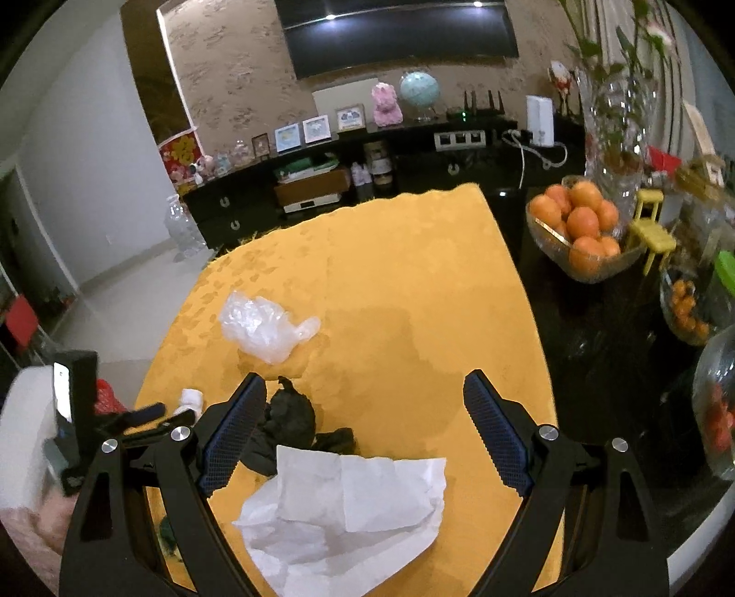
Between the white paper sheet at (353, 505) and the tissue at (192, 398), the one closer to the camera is the white paper sheet.
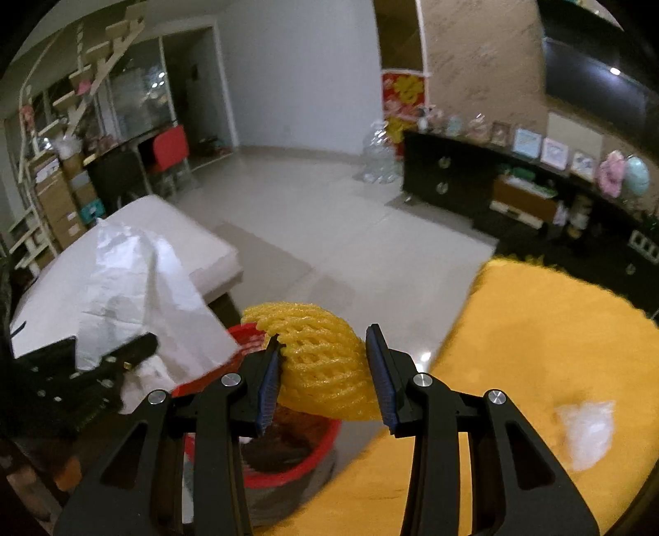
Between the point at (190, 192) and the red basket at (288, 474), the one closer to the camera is the red basket at (288, 474).
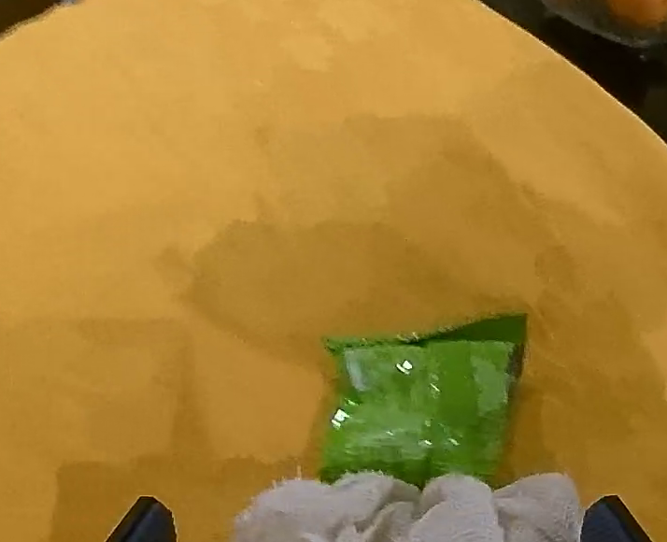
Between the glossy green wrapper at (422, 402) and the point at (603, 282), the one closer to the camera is the glossy green wrapper at (422, 402).
